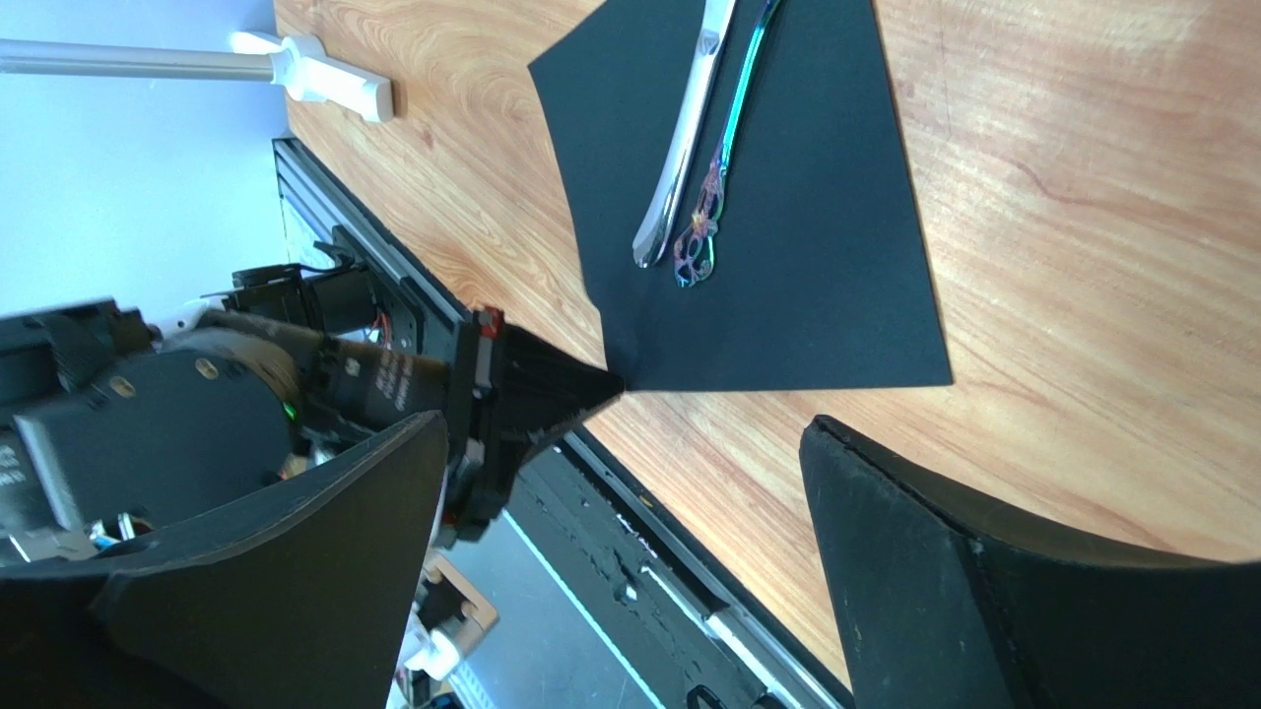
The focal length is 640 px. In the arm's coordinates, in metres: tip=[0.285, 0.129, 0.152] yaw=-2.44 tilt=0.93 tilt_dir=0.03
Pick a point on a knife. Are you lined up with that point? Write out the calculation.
Knife: pixel (683, 141)
Spot straight below the gripper: (898, 304)
Offset right in the picture ≈ -0.108 m
Offset up in the picture ≈ 0.056 m
Picture right, in the arm's axes = (cos(yaw), sin(yaw)) = (cos(-2.44), sin(-2.44)) = (-0.764, -0.645)
Picture up, in the arm's axes = (-sin(yaw), cos(yaw)) = (0.645, -0.764)
Move = offset right * picture right + offset up * picture up = -0.108 * (-0.764, -0.645) + 0.056 * (0.645, -0.764) = (0.119, 0.027) m
New position = tip + move = (0.285, 0.129) + (0.119, 0.027) = (0.404, 0.156) m
Distance to move = sqrt(0.119^2 + 0.027^2) = 0.122 m
Lined up (within 0.02 m)? 0.122 >= 0.02, so no
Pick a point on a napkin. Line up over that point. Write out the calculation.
Napkin: pixel (799, 281)
Spot straight below the gripper: (898, 304)
Offset right in the picture ≈ -0.044 m
Offset up in the picture ≈ 0.001 m
Picture right, in the arm's axes = (cos(yaw), sin(yaw)) = (cos(-2.44), sin(-2.44)) = (-0.764, -0.645)
Picture up, in the arm's axes = (-sin(yaw), cos(yaw)) = (0.645, -0.764)
Move = offset right * picture right + offset up * picture up = -0.044 * (-0.764, -0.645) + 0.001 * (0.645, -0.764) = (0.034, 0.028) m
New position = tip + move = (0.285, 0.129) + (0.034, 0.028) = (0.319, 0.157) m
Distance to move = sqrt(0.034^2 + 0.028^2) = 0.044 m
Already lined up (within 0.02 m)? 0.044 >= 0.02, so no
